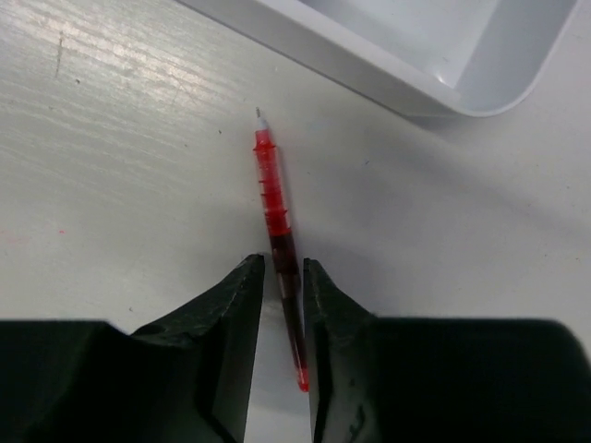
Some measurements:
Point 497,33 is it farther from camera than point 391,284? Return a boolean.
=> False
Point 558,92 is it farther from camera than point 197,40? Return a boolean.
=> True
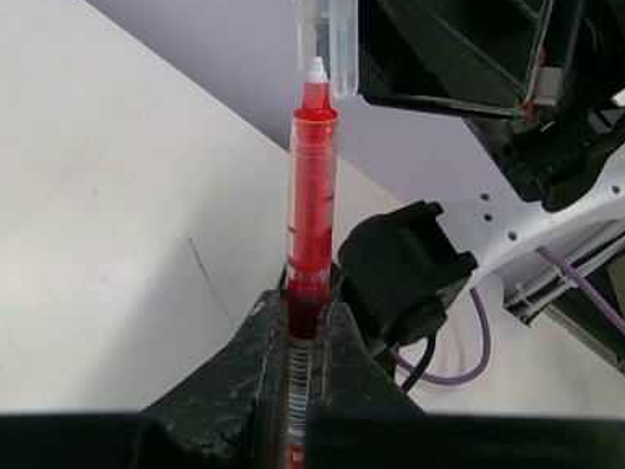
Point 20,18 is it farther from camera than point 486,372? Return a boolean.
=> False
Point 112,374 is it farther from camera than point 595,143? Return a boolean.
=> True
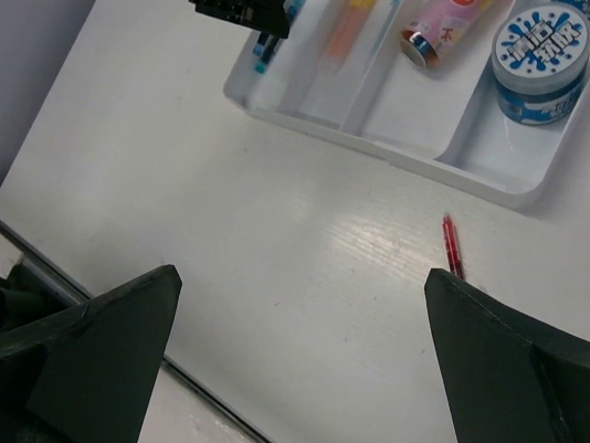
Point 42,169 is it farther from camera than point 223,102? Return a boolean.
=> True
Point 450,396 is it farther from camera than point 198,288? Return a boolean.
=> False
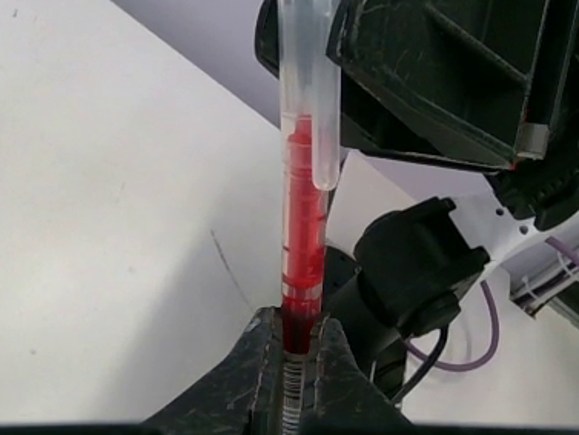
Point 56,26 is it farther from camera than point 166,39? Return a boolean.
=> False
Point 31,86 is it farther from camera than point 495,189? Return a boolean.
=> True
